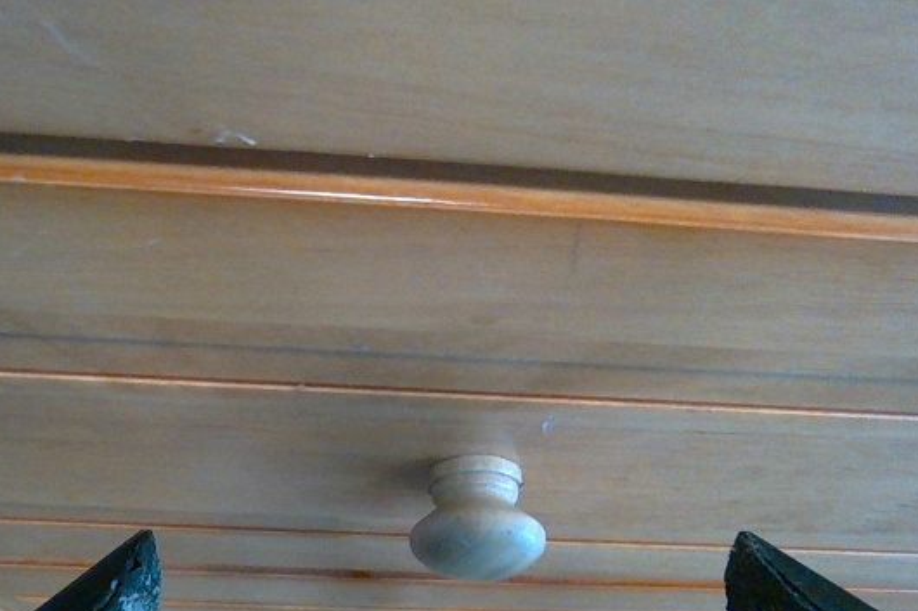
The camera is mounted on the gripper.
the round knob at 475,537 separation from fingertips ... 2 cm
